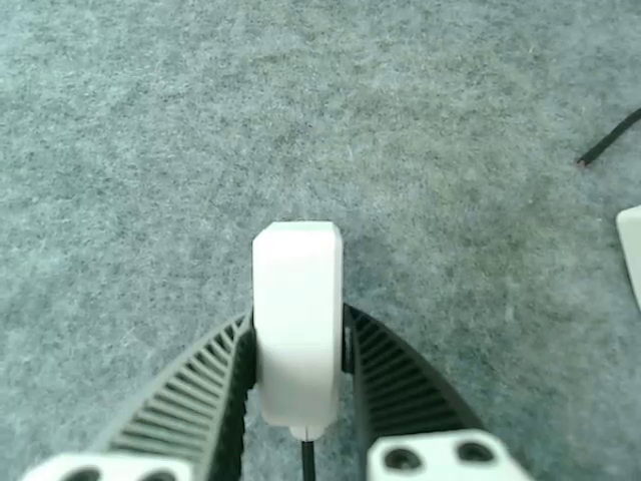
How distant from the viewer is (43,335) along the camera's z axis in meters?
0.165

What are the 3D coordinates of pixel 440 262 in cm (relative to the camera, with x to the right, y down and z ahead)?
(4.7, 0.8, 17.5)

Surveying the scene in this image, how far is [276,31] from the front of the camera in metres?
0.214

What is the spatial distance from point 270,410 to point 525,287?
4.31 inches

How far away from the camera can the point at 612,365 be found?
16.3 cm

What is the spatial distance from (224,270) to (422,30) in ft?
0.478

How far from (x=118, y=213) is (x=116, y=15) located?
0.105 m

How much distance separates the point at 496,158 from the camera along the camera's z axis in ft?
0.626

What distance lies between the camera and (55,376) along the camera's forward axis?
16.0 centimetres

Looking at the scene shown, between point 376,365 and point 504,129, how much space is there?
0.454 feet

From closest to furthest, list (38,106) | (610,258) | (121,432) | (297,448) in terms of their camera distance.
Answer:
(121,432)
(297,448)
(610,258)
(38,106)

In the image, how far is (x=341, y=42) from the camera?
212mm

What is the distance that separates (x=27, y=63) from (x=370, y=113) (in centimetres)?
15.8

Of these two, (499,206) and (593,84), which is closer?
(499,206)

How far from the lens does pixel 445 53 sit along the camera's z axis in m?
0.210

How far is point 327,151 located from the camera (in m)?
0.191

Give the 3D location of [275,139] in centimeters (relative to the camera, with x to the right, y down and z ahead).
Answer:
(-1.8, -4.3, 19.3)

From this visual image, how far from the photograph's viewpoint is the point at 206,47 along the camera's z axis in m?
0.211

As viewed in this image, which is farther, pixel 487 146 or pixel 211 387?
pixel 487 146

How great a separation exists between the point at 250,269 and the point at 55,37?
0.149m

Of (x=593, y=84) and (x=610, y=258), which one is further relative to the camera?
(x=593, y=84)

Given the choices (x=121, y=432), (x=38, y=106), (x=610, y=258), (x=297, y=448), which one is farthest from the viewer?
(x=38, y=106)

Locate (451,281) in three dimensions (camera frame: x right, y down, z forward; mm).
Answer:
(51, 15, 173)
